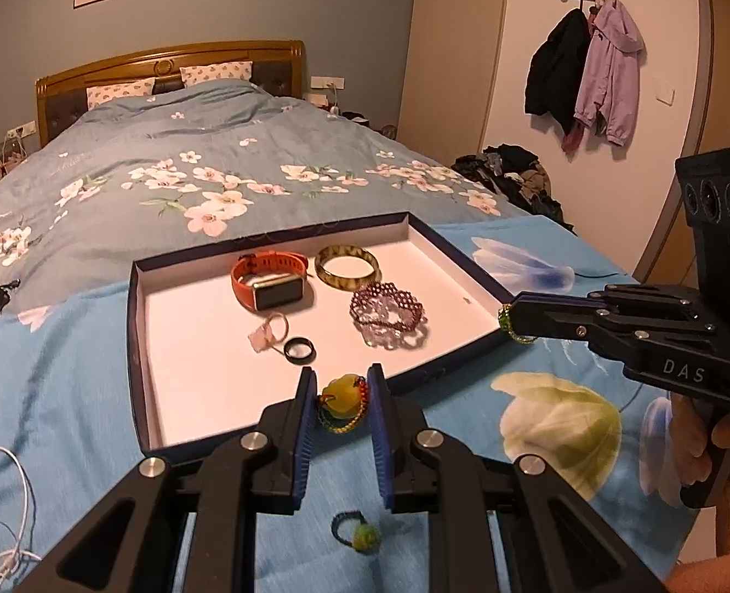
Operator: What's the depth of the shallow navy box lid at pixel x=136, y=352 in this frame? Reply in plain English.
Robot: 186 mm from the camera.
Operator: From where this photo was taken, how far away is the orange smartwatch at pixel x=269, y=281? Reply in plain English.
Robot: Looks like 257 mm.
Operator: At what distance from the camera does the bed at pixel x=204, y=166 appear? Reply in plain English.
Robot: Around 727 mm.
Operator: Can you tell if the point at x=106, y=135 is closer to the camera than the point at x=432, y=353?
Robot: no
Operator: For this photo, is the point at x=158, y=126 or the point at x=222, y=415 closer to the camera? Reply in plain English.
Robot: The closer one is the point at x=222, y=415.
Operator: does the point at x=419, y=90 exceed 4000 mm in distance from the camera
Robot: no
Operator: how far between the bed at pixel x=204, y=166 and the orange smartwatch at pixel x=269, y=281
Reply in plain English.
Robot: roughly 648 mm
